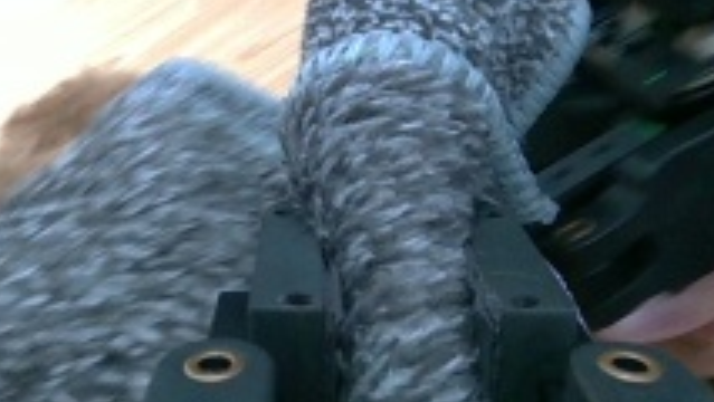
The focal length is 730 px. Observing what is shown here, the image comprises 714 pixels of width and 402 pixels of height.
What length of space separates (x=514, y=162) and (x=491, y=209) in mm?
14

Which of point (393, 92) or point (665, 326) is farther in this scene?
point (665, 326)

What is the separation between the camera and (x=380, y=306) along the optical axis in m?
0.09

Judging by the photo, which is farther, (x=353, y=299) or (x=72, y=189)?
(x=72, y=189)

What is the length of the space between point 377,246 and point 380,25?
0.139 feet

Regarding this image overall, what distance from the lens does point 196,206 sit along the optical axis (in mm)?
117

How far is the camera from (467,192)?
0.10 m

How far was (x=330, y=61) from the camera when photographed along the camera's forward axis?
11.0 centimetres

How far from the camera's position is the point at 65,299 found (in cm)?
10.6

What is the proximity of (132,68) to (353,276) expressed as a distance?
315mm

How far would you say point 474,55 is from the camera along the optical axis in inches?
4.77

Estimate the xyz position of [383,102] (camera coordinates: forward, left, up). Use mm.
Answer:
(105, -4, 14)

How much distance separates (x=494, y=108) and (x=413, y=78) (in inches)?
0.53

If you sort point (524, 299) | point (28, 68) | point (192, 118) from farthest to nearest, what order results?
1. point (28, 68)
2. point (192, 118)
3. point (524, 299)

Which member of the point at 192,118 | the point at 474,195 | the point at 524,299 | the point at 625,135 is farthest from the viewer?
the point at 625,135

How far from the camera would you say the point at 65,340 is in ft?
0.34

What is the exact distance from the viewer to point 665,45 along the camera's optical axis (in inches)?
6.26

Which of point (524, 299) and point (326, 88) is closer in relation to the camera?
point (524, 299)

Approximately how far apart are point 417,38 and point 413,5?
0.043 feet

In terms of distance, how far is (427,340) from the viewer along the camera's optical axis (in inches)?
3.45

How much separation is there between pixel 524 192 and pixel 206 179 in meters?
0.05

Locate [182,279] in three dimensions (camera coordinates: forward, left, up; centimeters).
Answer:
(11.0, 2.7, -1.2)

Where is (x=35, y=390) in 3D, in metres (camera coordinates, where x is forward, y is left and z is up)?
(0.099, 0.045, -0.027)
